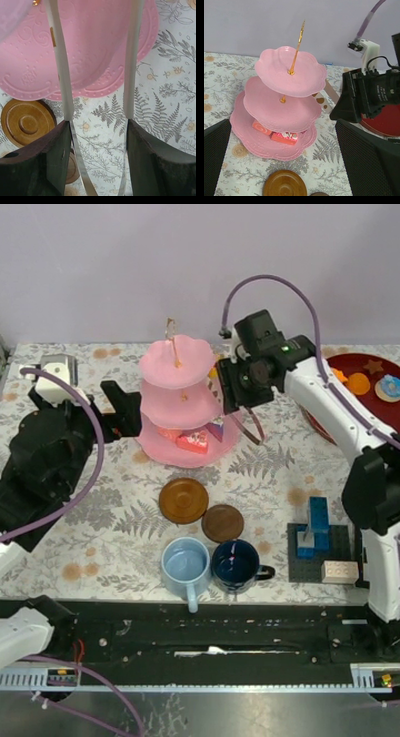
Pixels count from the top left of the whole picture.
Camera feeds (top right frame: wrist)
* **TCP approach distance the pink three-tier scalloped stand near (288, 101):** 8 in
